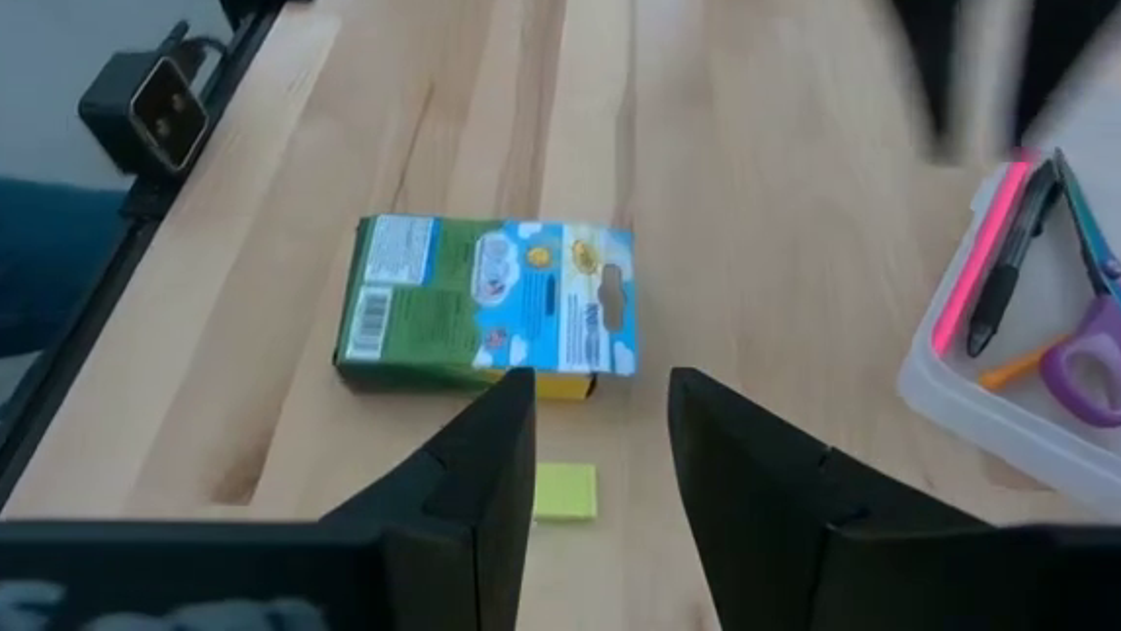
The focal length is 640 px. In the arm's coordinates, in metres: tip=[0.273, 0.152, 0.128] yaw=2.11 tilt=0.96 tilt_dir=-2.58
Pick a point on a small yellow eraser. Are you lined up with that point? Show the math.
Small yellow eraser: at (565, 497)
Where the gripper would land, going straight down: (578, 560)
Gap right in the image ≈ -0.004 m
Gap up in the image ≈ 0.021 m
Image right, in the arm's axes = (cos(yaw), sin(yaw)) = (cos(2.11), sin(2.11)) = (-0.513, 0.858)
Image up, in the arm's axes = (-sin(yaw), cos(yaw)) = (-0.858, -0.513)
Move = gap right × image right + gap up × image up = -0.004 × (-0.513, 0.858) + 0.021 × (-0.858, -0.513) = (-0.016, -0.014) m
Goal = tip + move = (0.273, 0.152) + (-0.016, -0.014) = (0.257, 0.138) m
Length of the move = √((-0.016)² + (-0.014)²) = 0.021 m
Lined up (within 0.02 m)? 0.021 ≥ 0.02, so no
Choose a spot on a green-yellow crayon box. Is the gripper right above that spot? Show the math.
Green-yellow crayon box: at (483, 297)
Where the gripper would land, going straight down: (578, 560)
Gap right in the image ≈ -0.036 m
Gap up in the image ≈ 0.093 m
Image right, in the arm's axes = (cos(yaw), sin(yaw)) = (cos(2.11), sin(2.11)) = (-0.513, 0.858)
Image up, in the arm's axes = (-sin(yaw), cos(yaw)) = (-0.858, -0.513)
Move = gap right × image right + gap up × image up = -0.036 × (-0.513, 0.858) + 0.093 × (-0.858, -0.513) = (-0.061, -0.079) m
Goal = tip + move = (0.273, 0.152) + (-0.061, -0.079) = (0.212, 0.073) m
Length of the move = √((-0.061)² + (-0.079)²) = 0.100 m
Lined up (within 0.02 m)? 0.100 ≥ 0.02, so no
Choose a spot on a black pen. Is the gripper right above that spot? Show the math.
Black pen: at (1041, 190)
Where the gripper would land, going straight down: (578, 560)
Gap right in the image ≈ 0.236 m
Gap up in the image ≈ 0.171 m
Image right, in the arm's axes = (cos(yaw), sin(yaw)) = (cos(2.11), sin(2.11)) = (-0.513, 0.858)
Image up, in the arm's axes = (-sin(yaw), cos(yaw)) = (-0.858, -0.513)
Move = gap right × image right + gap up × image up = 0.236 × (-0.513, 0.858) + 0.171 × (-0.858, -0.513) = (-0.268, 0.115) m
Goal = tip + move = (0.273, 0.152) + (-0.268, 0.115) = (0.005, 0.267) m
Length of the move = √((-0.268)² + 0.115²) = 0.292 m
Lined up (within 0.02 m)? 0.292 ≥ 0.02, so no
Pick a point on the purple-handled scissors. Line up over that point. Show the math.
Purple-handled scissors: at (1116, 338)
Where the gripper would land, going straight down: (578, 560)
Gap right in the image ≈ 0.225 m
Gap up in the image ≈ 0.083 m
Image right, in the arm's axes = (cos(yaw), sin(yaw)) = (cos(2.11), sin(2.11)) = (-0.513, 0.858)
Image up, in the arm's axes = (-sin(yaw), cos(yaw)) = (-0.858, -0.513)
Move = gap right × image right + gap up × image up = 0.225 × (-0.513, 0.858) + 0.083 × (-0.858, -0.513) = (-0.187, 0.150) m
Goal = tip + move = (0.273, 0.152) + (-0.187, 0.150) = (0.086, 0.302) m
Length of the move = √((-0.187)² + 0.150²) = 0.240 m
Lined up before the move (within 0.02 m)? 0.240 ≥ 0.02, so no
